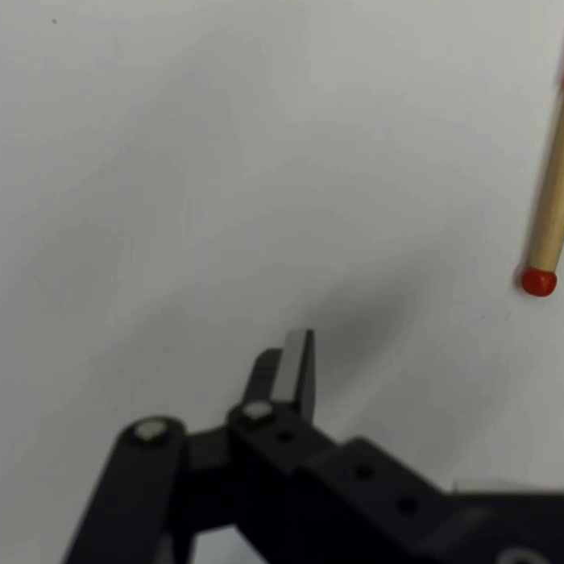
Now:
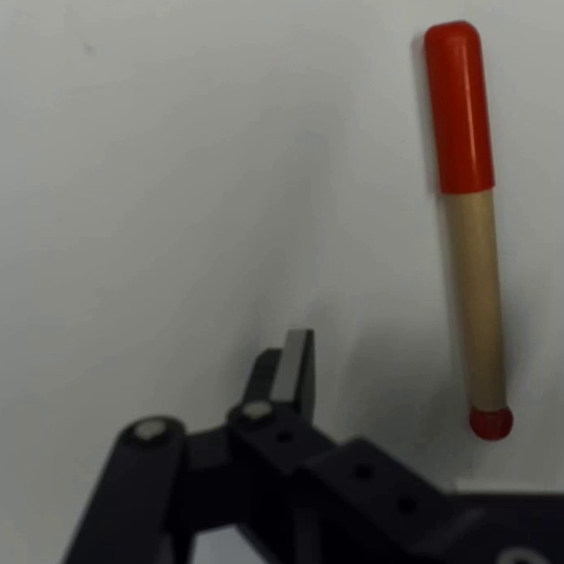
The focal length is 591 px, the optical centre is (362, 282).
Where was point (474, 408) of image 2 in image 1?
[532, 267]
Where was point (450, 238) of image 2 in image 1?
[558, 129]
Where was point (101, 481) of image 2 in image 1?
on the gripper
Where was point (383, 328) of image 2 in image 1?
[485, 183]
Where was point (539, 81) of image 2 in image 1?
out of view
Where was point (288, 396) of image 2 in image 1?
on the gripper
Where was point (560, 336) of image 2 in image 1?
out of view
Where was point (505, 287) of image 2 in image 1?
out of view
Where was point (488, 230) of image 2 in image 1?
out of view
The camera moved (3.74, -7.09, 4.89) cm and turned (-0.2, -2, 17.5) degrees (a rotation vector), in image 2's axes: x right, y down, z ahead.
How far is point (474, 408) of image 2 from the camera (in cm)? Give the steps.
Match in image 1: (532, 267)
Lens distortion: small
With the camera's turn undone = (532, 267) rotated by (0.2, 2, -17.5) degrees = (541, 211)
Parallax in y = 211 - 408 = -197 px
Pixels from centre = 211 - 282 = -71 px
Depth = (focal length * move down - pixels from centre * move ahead) / parallax = (591 * (-7.09) - (-71) * 4.89) / (-197) = (-4190.19 - (-347.19)) / (-197) = -3843 / (-197) = 19.5 cm
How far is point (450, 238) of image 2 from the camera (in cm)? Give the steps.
Match in image 1: (558, 129)
Lens distortion: small
With the camera's turn undone = (558, 129) rotated by (0.2, 2, -17.5) degrees = (525, 70)
Parallax in y = 70 - 238 = -168 px
Pixels from centre = 70 - 282 = -212 px
Depth = (focal length * move down - pixels from centre * move ahead) / parallax = (591 * (-7.09) - (-212) * 4.89) / (-168) = (-4190.19 - (-1036.68)) / (-168) = -3153.51 / (-168) = 18.8 cm
